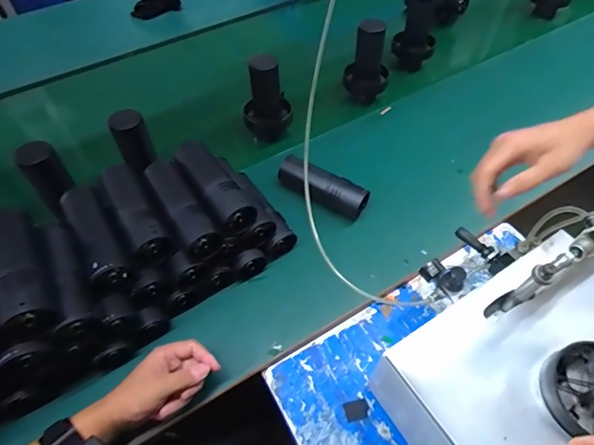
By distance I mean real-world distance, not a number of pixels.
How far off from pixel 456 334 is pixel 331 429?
21.8 centimetres

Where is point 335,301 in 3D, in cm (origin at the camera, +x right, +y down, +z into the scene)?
(6.0, 12.2, 62.2)

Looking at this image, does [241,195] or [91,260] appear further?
[241,195]

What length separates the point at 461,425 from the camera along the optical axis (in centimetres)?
41.2

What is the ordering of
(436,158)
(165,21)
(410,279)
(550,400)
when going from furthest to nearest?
(165,21) → (436,158) → (410,279) → (550,400)

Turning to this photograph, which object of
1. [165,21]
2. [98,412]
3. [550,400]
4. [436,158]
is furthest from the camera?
[165,21]

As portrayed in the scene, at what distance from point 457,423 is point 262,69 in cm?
62.1

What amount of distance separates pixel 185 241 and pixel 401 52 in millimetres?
740

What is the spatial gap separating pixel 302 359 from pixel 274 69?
502mm

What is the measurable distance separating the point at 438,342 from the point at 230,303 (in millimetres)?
317

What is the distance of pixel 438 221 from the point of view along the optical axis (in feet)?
2.36

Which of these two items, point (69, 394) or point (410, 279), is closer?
point (69, 394)

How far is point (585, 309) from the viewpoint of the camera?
18.27 inches

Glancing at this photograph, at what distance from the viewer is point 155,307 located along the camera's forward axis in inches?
22.85

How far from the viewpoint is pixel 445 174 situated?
78.1 centimetres

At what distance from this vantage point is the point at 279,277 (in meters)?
0.66

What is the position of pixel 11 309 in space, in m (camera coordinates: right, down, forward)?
(-0.299, 0.091, 0.422)

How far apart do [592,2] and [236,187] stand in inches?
51.89

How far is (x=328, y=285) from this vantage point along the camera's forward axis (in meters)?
0.64

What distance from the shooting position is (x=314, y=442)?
0.54 metres

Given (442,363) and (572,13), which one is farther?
(572,13)

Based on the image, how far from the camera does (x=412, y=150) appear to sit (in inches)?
32.02

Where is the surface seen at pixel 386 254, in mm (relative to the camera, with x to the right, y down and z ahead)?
(152, 55, 683)
